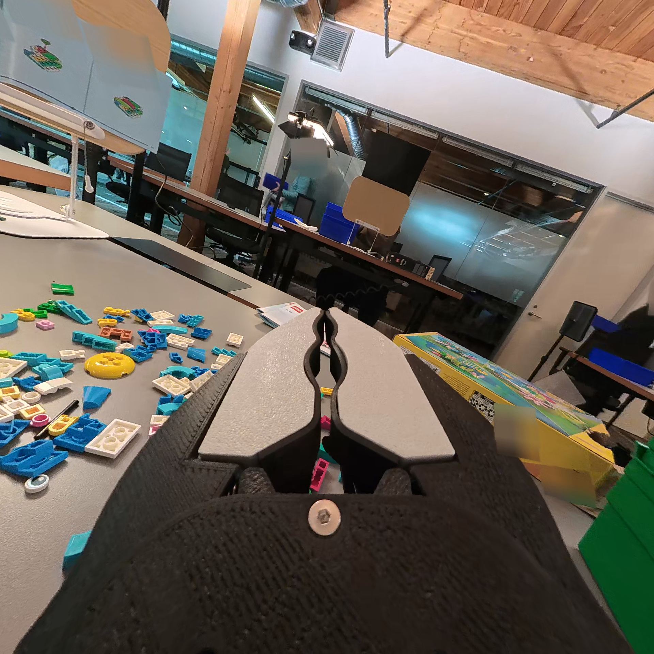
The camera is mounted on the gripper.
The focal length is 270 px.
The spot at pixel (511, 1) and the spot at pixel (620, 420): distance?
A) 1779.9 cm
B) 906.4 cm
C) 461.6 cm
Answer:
C
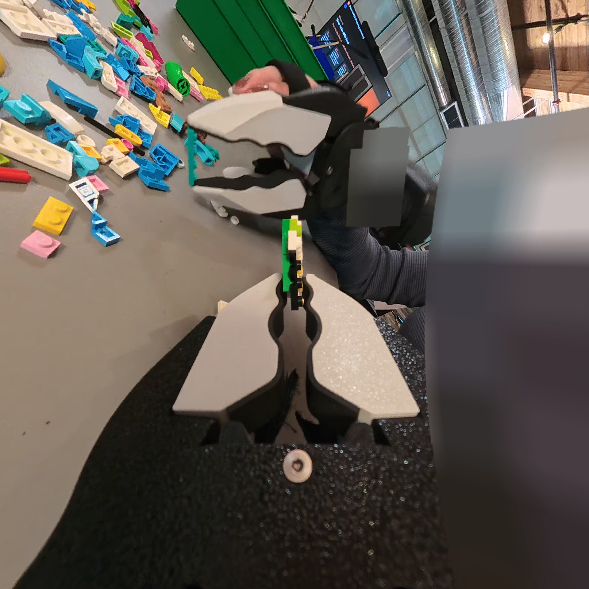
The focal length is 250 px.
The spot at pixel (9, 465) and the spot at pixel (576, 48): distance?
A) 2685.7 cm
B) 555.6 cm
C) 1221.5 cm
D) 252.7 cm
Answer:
B
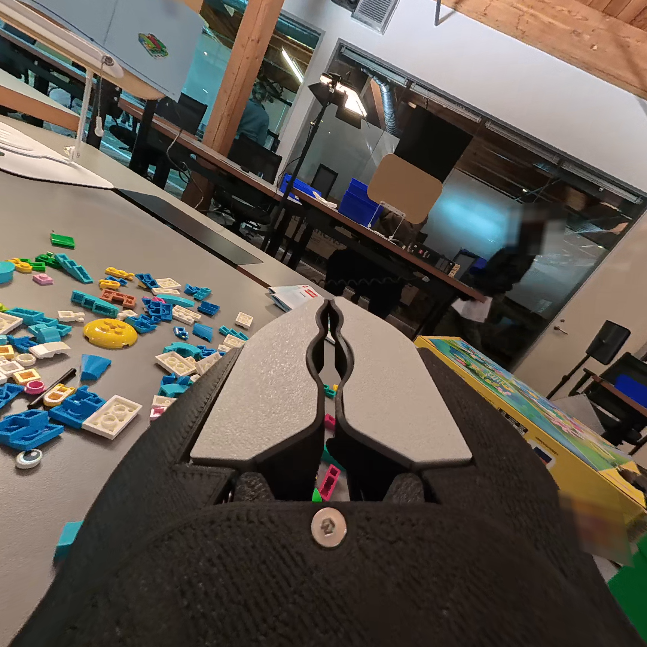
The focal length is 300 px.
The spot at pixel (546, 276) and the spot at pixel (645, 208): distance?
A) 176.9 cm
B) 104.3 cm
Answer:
B
